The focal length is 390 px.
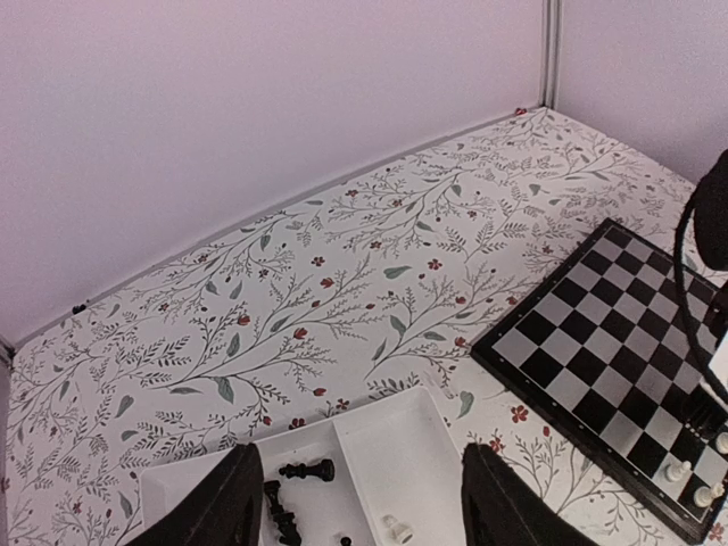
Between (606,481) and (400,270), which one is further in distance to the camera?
(400,270)

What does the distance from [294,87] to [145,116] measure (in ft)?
0.695

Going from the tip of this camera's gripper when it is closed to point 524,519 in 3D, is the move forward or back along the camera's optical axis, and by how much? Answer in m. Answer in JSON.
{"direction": "back", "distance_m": 0.036}

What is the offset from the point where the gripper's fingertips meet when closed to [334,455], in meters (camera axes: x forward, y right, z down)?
(0.209, -0.022, 0.108)

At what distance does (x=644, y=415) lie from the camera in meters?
0.258

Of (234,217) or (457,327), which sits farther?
(234,217)

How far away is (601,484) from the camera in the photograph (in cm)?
24.2

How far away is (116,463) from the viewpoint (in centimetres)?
31.0

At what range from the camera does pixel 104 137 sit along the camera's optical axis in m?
0.409

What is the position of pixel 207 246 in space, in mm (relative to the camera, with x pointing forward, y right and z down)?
(537, -223, -30)

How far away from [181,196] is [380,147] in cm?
33.6

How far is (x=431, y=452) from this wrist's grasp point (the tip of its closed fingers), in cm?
23.2

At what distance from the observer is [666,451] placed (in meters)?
0.230

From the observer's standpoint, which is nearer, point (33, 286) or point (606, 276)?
point (606, 276)

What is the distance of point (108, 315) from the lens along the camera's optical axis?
0.465m

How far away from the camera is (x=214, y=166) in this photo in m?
0.517

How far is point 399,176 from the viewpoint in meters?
0.586

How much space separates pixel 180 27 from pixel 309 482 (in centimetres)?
51.7

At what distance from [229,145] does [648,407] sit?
58.6 centimetres

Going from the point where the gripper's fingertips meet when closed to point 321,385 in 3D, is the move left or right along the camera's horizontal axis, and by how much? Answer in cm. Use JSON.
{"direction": "left", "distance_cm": 3.8}

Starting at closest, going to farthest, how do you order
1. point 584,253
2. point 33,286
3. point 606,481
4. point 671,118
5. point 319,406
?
point 606,481 < point 319,406 < point 584,253 < point 33,286 < point 671,118

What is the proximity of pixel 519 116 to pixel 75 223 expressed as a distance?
807 mm

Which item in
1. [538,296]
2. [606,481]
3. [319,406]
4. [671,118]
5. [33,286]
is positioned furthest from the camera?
[671,118]

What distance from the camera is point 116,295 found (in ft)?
1.615

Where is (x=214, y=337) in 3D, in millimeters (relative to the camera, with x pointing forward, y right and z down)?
(414, -165, 79)

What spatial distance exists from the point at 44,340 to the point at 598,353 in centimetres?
71.7

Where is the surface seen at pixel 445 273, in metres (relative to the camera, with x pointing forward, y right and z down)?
(0.434, 0.096, 0.007)
